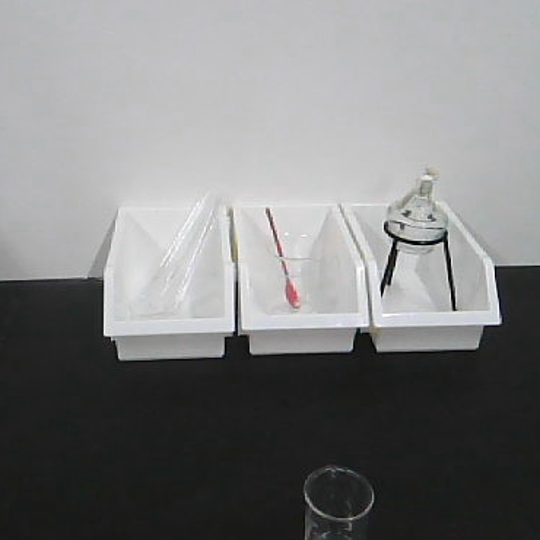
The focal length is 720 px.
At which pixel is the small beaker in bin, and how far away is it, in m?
(294, 275), 1.012 m
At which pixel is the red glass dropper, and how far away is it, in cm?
(291, 289), 98.8 cm
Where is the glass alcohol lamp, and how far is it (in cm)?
(418, 210), 91.6 cm
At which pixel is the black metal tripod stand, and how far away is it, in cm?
(388, 270), 105.6 cm
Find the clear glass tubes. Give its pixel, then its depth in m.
(175, 251), 1.027 m
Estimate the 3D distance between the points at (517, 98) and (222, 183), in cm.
43.0
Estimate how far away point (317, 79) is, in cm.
97.1
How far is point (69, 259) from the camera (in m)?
1.051
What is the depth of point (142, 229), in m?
1.030
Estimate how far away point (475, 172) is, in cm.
104.1
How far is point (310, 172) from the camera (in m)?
1.023
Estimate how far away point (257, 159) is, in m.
1.013
